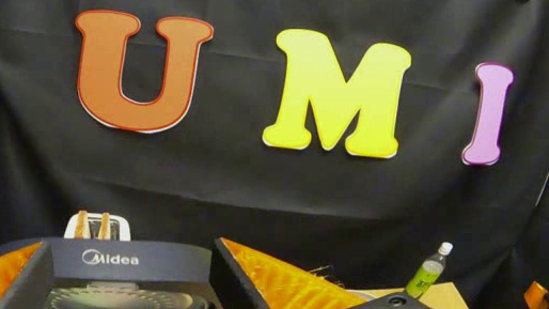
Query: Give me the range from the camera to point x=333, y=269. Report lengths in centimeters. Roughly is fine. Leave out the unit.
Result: 85
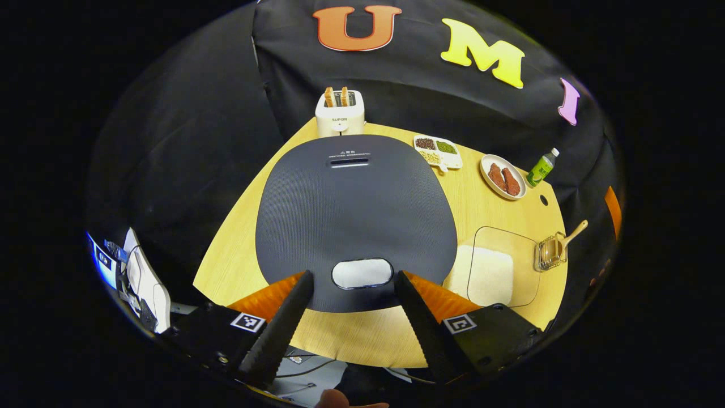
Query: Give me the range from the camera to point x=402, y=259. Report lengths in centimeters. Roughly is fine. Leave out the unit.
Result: 14
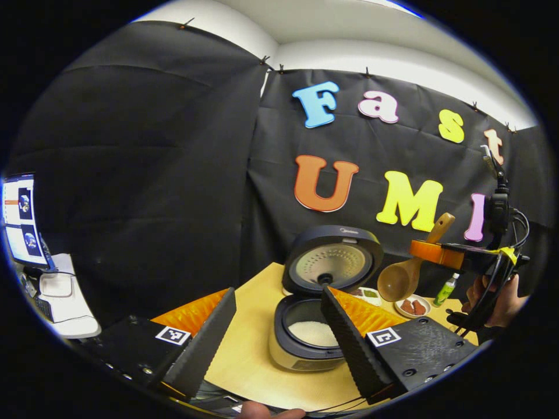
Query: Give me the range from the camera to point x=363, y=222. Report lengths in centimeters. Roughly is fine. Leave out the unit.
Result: 82
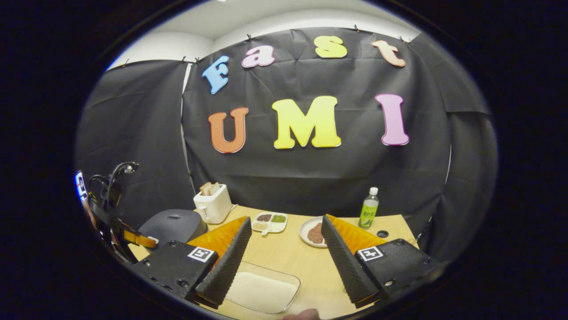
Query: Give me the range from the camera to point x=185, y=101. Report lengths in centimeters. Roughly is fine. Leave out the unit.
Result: 75
